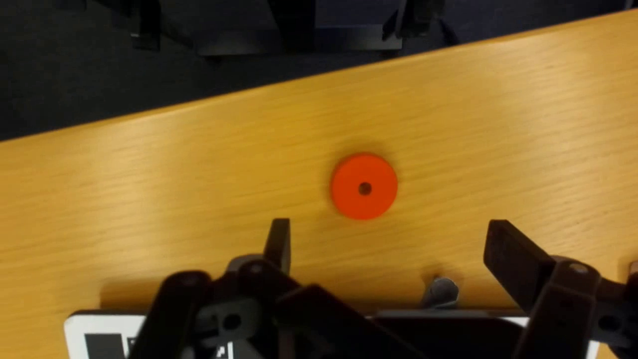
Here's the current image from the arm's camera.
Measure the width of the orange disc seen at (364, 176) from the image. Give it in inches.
1.4 in

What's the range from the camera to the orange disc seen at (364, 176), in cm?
19.7 cm

